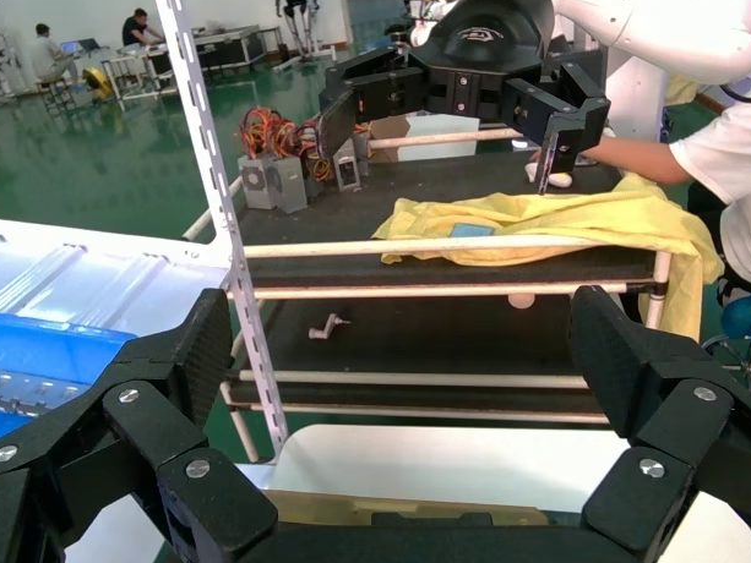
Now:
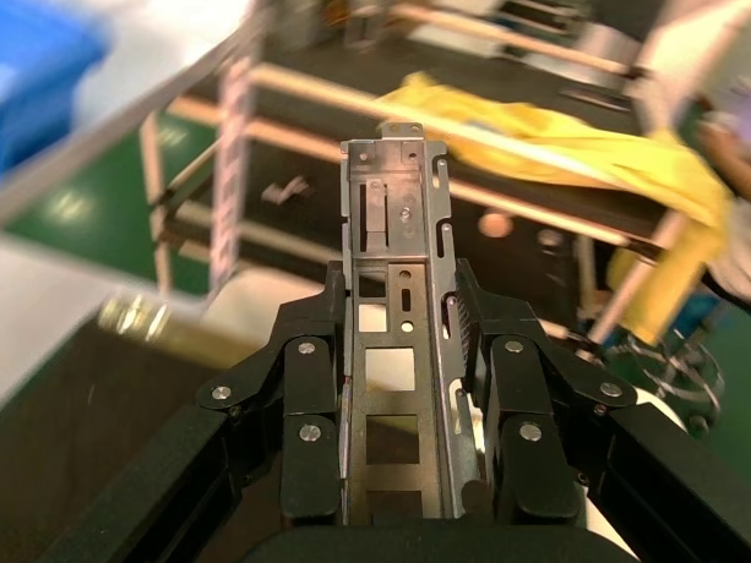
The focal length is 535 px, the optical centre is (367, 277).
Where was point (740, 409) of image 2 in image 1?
out of view
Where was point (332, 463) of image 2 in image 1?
on the gripper
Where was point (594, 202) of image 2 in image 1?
[586, 263]
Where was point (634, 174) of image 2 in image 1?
[606, 231]
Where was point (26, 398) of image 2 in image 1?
out of view
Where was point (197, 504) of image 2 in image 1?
on the gripper
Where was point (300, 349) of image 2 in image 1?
on the gripper
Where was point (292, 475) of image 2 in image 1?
on the gripper
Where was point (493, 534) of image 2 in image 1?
on the gripper
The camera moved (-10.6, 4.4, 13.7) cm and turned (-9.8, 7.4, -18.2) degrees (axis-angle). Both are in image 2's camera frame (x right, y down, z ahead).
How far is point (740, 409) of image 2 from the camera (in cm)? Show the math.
In image 1: out of view, so can't triangulate
Depth by eye ≈ 167.0 cm
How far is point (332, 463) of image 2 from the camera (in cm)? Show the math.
In image 1: it moves with the camera, so can't triangulate
Depth by eye ≈ 8.9 cm
